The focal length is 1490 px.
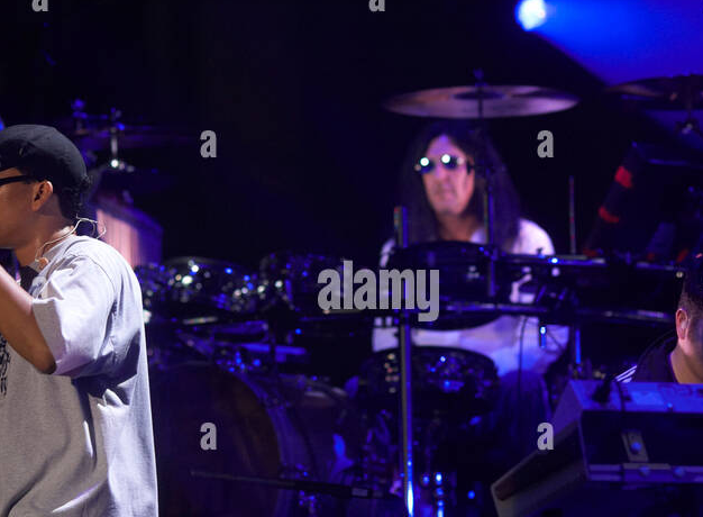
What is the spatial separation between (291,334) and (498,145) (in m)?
2.51

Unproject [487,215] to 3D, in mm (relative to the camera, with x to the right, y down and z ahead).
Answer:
(630, -199, 6899)

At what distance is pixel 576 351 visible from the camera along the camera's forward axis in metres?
6.40

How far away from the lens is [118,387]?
131 inches

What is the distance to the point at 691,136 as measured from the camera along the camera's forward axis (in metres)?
7.67

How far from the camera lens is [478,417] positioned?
258 inches

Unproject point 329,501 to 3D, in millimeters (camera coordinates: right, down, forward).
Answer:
(-93, 1028, 6267)

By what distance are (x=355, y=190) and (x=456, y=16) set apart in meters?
1.15

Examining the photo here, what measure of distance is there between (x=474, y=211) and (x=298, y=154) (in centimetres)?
174

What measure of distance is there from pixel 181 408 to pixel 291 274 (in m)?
0.74

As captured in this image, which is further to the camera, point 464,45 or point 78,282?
point 464,45

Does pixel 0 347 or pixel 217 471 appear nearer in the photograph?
pixel 0 347

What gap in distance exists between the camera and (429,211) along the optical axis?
7.39 meters

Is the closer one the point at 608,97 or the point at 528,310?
the point at 528,310

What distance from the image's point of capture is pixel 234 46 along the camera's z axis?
8802mm

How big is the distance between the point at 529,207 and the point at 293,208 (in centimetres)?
139

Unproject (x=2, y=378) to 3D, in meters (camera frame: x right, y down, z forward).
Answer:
(-0.78, 0.27, 3.34)

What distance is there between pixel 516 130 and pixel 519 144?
0.27 ft

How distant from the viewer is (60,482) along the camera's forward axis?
3.15 m

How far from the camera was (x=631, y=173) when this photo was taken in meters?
6.57

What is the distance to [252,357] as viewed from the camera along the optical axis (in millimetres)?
6678

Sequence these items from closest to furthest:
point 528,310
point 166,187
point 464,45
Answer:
point 528,310, point 166,187, point 464,45

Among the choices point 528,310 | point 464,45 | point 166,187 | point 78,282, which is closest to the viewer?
point 78,282
